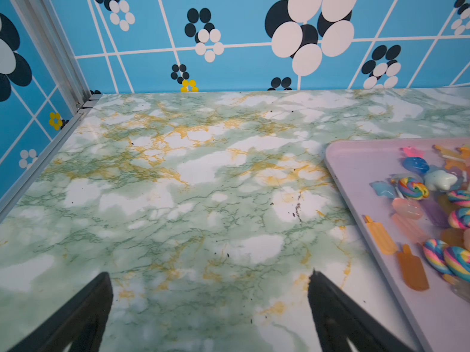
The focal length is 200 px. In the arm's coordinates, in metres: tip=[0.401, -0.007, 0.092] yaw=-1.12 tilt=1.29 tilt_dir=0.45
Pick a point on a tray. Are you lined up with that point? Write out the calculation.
Tray: pixel (357, 161)
Going straight down, the gripper lands at: (209, 326)
Gap right in the image ≈ 0.192 m
Gap up in the image ≈ 0.158 m
Image right, in the arm's axes = (cos(yaw), sin(yaw)) = (cos(-1.12), sin(-1.12)) = (0.436, -0.900)
Image up, in the arm's axes = (-sin(yaw), cos(yaw)) = (0.900, 0.436)
Move = gap right × image right + gap up × image up = 0.192 × (0.436, -0.900) + 0.158 × (0.900, 0.436) = (0.226, -0.104) m
Target = tip + move = (0.401, -0.007) + (0.226, -0.104) = (0.627, -0.111) m
Length of the move = √(0.226² + (-0.104)²) = 0.249 m
Lined up (within 0.02 m)? 0.249 ≥ 0.02, so no
